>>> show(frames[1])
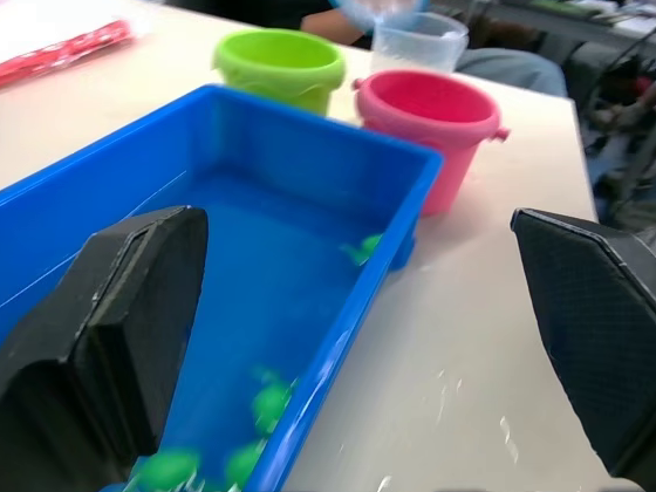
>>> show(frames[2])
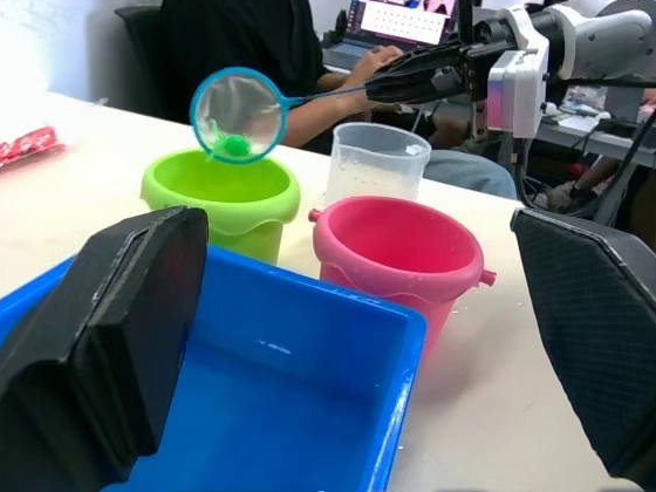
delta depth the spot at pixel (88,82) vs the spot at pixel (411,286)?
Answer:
Relative to the camera, the spot at pixel (88,82) is deeper than the spot at pixel (411,286) by 555 mm.
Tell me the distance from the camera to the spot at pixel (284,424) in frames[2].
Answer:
The spot at pixel (284,424) in frames[2] lies at roughly 252 mm from the camera.
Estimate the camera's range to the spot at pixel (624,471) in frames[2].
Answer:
Along the camera's viewing axis, the spot at pixel (624,471) in frames[2] is 66 mm out.
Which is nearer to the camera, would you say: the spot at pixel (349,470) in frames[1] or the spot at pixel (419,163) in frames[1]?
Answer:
Of the spot at pixel (349,470) in frames[1] and the spot at pixel (419,163) in frames[1], nearest the camera position is the spot at pixel (349,470) in frames[1].
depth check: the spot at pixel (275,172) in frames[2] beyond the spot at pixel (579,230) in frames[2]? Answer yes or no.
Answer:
Yes
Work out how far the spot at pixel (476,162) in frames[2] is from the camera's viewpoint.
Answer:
The depth of the spot at pixel (476,162) in frames[2] is 845 mm.
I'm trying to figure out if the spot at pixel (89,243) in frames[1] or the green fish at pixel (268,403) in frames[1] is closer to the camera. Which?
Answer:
Of the spot at pixel (89,243) in frames[1] and the green fish at pixel (268,403) in frames[1], the shallower in depth is the spot at pixel (89,243) in frames[1].
